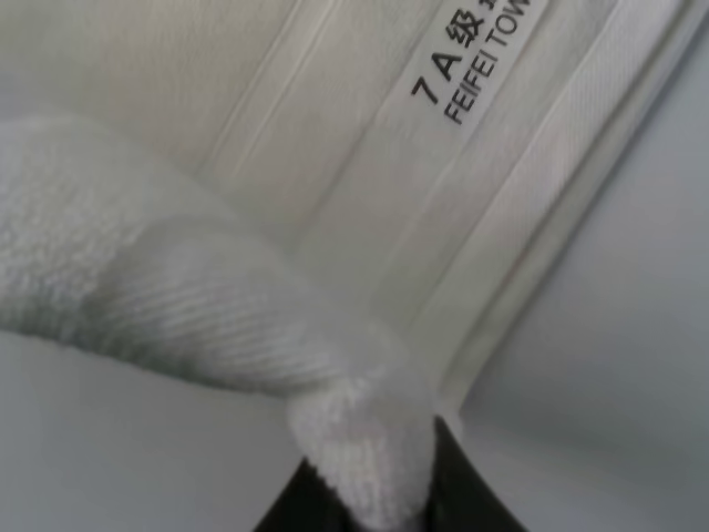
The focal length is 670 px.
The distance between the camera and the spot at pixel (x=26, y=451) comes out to 252 mm.
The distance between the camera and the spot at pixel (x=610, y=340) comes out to 230 mm.
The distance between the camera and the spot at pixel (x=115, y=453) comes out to 249 mm.
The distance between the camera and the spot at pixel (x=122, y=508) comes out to 251 mm.
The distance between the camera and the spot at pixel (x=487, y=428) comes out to 235 mm.
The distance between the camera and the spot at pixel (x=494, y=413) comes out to 234 mm.
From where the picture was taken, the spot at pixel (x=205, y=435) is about 245 mm away.
